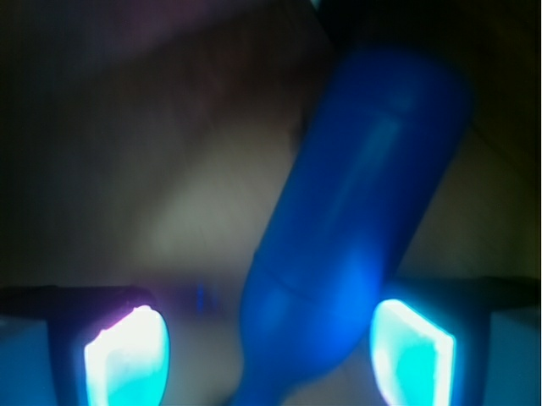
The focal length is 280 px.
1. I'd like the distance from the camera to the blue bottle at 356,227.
56 millimetres
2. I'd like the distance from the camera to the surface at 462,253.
83 millimetres
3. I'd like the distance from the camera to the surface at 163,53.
93 millimetres
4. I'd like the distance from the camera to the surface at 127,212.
93 millimetres
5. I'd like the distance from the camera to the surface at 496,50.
80 millimetres
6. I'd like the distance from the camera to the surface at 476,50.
81 millimetres
